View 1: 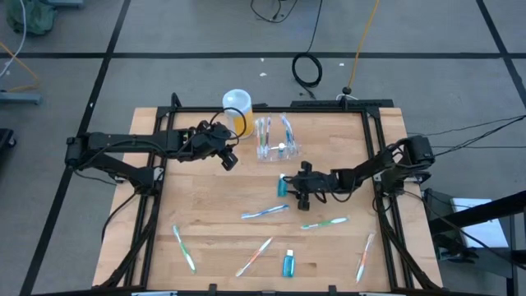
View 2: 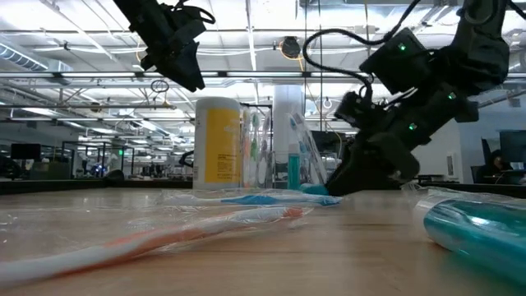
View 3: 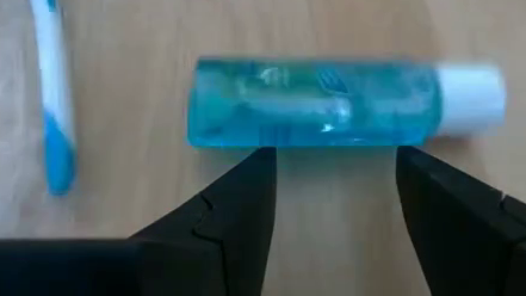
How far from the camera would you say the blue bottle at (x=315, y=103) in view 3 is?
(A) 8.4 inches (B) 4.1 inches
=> (B) 4.1 inches
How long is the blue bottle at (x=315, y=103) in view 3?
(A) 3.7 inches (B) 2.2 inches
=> (A) 3.7 inches
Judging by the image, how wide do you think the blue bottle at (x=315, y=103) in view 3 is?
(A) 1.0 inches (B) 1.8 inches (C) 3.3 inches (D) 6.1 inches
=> (A) 1.0 inches
